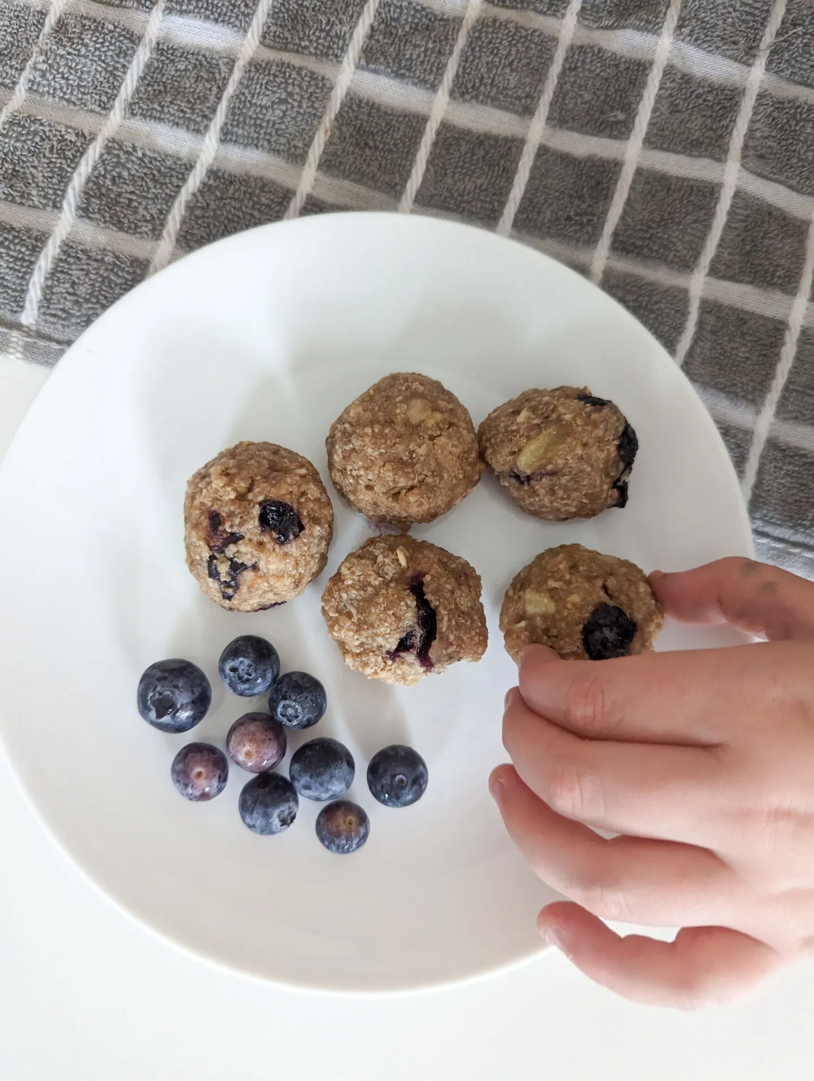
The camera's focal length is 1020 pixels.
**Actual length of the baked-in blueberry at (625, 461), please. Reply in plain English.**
It's about 1.9 cm long.

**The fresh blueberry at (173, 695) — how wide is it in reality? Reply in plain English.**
1.7 cm or so.

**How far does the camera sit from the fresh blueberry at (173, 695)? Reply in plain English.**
I'd estimate 22.7 cm.

